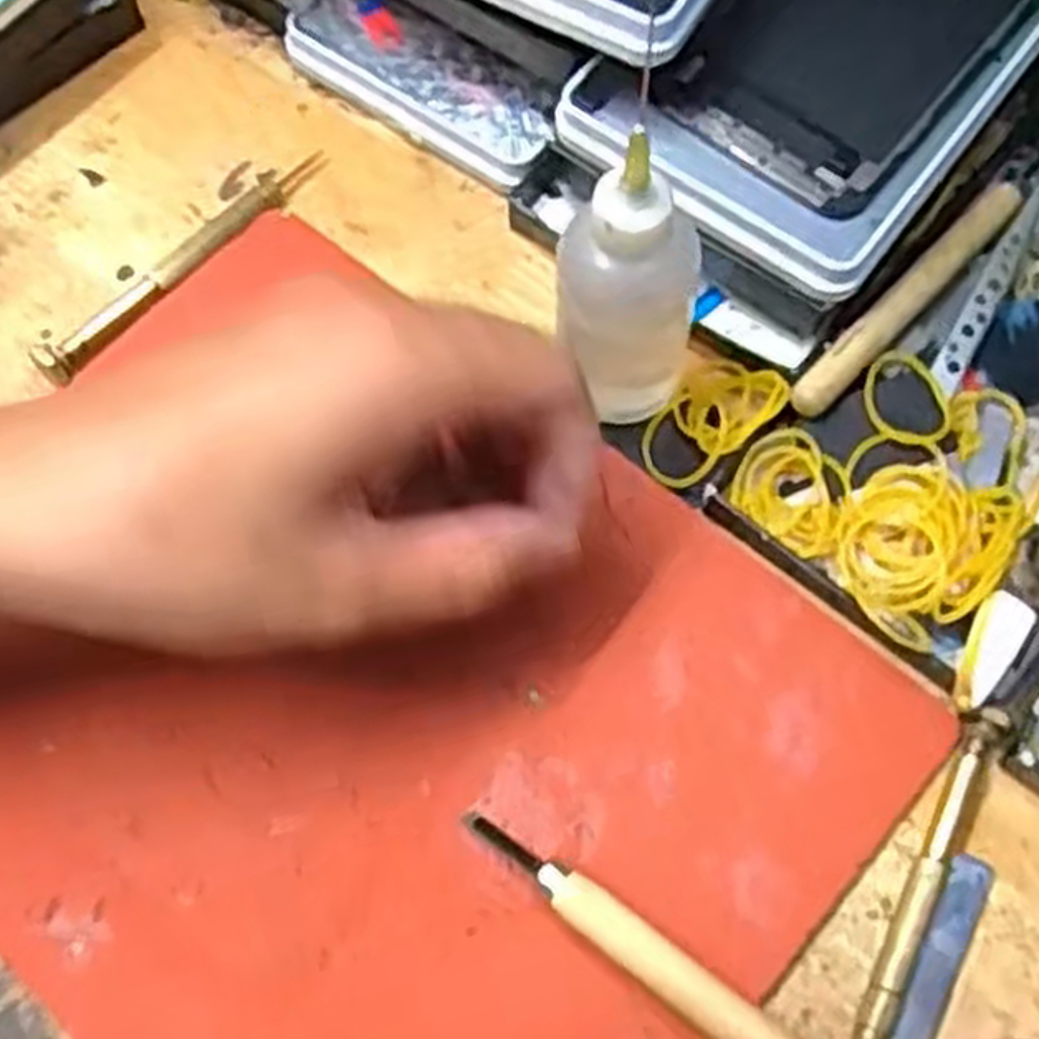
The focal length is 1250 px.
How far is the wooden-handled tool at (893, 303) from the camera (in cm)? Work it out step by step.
Edge pixels: (1019, 187), (795, 412)
True size parallel to the image plane ~ 9.1 cm
Size in the image = sqrt((1019 - 795)**2 + (412 - 187)**2) = 317 px
Distance = focal length * true size / size in the image = 1250 * 9.1 / 317 = 35.9 cm
